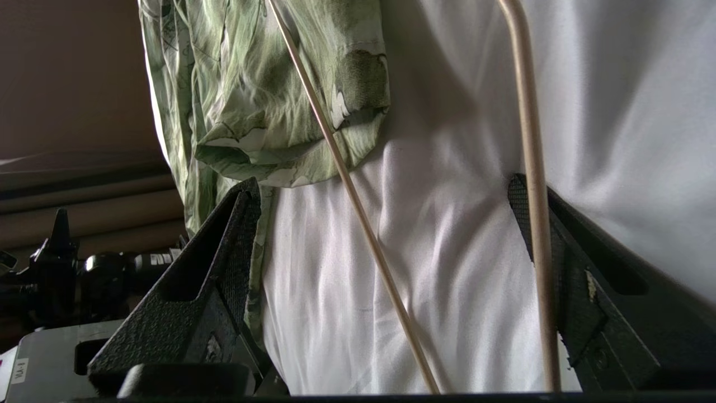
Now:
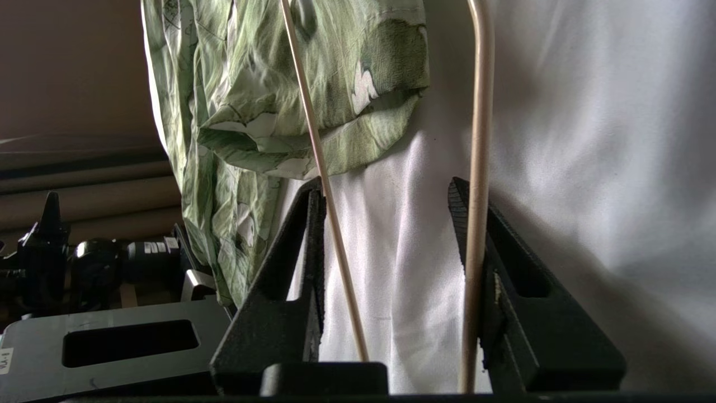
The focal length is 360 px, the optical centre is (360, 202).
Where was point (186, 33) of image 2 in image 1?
[184, 54]
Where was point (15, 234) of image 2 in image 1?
[27, 251]
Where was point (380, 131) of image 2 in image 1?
[356, 143]
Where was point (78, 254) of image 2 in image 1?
[87, 268]
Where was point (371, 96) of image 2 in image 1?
[344, 114]
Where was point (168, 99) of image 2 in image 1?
[169, 116]
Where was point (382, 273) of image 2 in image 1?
[364, 270]
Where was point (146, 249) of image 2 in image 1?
[152, 261]
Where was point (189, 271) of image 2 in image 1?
hidden
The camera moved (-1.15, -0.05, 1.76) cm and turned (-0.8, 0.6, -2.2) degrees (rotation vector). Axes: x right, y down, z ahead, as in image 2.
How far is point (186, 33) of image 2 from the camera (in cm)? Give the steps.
Same point in image 1: (184, 54)
Lens distortion: small
Without the rotation = (184, 54) rotated by (0.8, -0.6, 2.2) degrees = (184, 40)
Disparity in y = 40 - 33 = 7 px, too small to triangulate
Estimated depth ≈ 38.6 cm
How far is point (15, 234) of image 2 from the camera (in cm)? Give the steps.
Same point in image 1: (27, 251)
Lens distortion: small
Without the rotation = (27, 251) rotated by (0.8, -0.6, 2.2) degrees = (19, 233)
Disparity in x = 19 - 15 = 4 px, too small to triangulate
Estimated depth ≈ 119.8 cm
